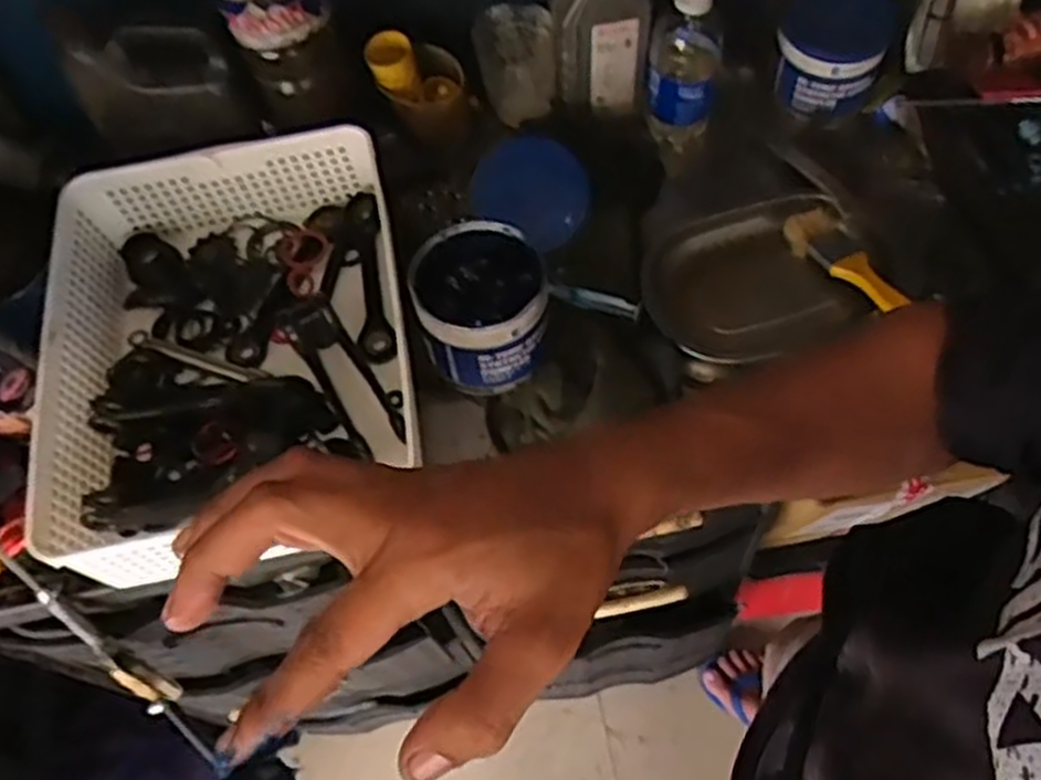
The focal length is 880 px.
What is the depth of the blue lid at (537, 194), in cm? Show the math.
Edge pixels: (479, 161), (587, 221)
Actual span: about 11.0 cm
Apparent span = sqrt((587 - 479)^2 + (221 - 161)^2) = 124 px
Depth = focal length * actual span / apparent span = 880 * 11.0 / 124 = 78.1 cm
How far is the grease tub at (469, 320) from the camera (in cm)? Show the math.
Edge pixels: (477, 220), (477, 397)
Actual span: about 13.7 cm
Apparent span = 397 - 220 = 177 px
Depth = focal length * actual span / apparent span = 880 * 13.7 / 177 = 68.1 cm
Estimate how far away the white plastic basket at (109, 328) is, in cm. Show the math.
Edge pixels: (161, 158), (158, 585)
Actual span: about 32.1 cm
Apparent span = sqrt((161 - 158)^2 + (585 - 158)^2) = 427 px
Depth = focal length * actual span / apparent span = 880 * 32.1 / 427 = 66.2 cm
